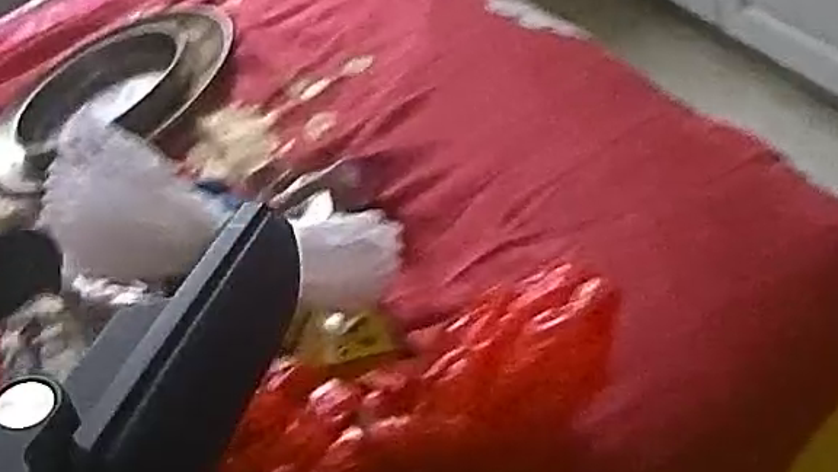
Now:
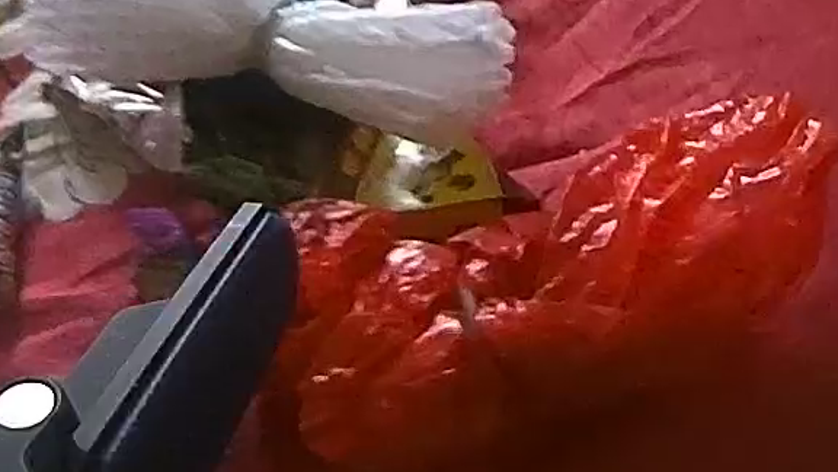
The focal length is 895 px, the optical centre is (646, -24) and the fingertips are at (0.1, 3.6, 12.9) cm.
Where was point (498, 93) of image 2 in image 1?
[392, 277]
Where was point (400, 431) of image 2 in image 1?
out of view
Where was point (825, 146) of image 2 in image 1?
[601, 301]
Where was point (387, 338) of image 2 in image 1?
[313, 444]
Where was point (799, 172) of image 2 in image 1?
[579, 321]
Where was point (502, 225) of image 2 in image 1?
[391, 367]
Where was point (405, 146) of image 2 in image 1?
[330, 317]
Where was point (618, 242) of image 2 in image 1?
[463, 375]
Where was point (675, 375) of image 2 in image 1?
[514, 470]
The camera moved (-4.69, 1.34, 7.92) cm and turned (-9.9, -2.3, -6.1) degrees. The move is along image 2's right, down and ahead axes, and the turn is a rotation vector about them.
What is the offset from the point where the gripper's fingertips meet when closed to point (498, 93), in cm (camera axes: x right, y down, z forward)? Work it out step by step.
In image 1: (392, 277)
Lens distortion: too large to triangulate
Estimated depth ≈ 21.2 cm
Right of the camera = (x − centre x) × depth ÷ focal length = (498 − 646) × 21.2 ÷ 895 = -3.5 cm
Down from the camera = (y − centre y) × depth ÷ focal length = (93 − (-24)) × 21.2 ÷ 895 = 2.8 cm
From the fingertips = (right, down, depth) − fingertips = (-3.5, 2.8, 21.2) − (0.1, 3.6, 12.9) = (-3.6, -0.8, 8.3) cm
Between the fingers? no
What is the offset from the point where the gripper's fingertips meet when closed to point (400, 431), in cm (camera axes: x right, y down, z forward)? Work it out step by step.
In image 1: out of view, so can't triangulate
Estimated depth ≈ 15.0 cm
Right of the camera ≈ -4.7 cm
Down from the camera ≈ 8.7 cm
From the fingertips = (right, down, depth) − fingertips = (-4.7, 8.7, 15.0) − (0.1, 3.6, 12.9) = (-4.8, 5.1, 2.1) cm
Between the fingers? no
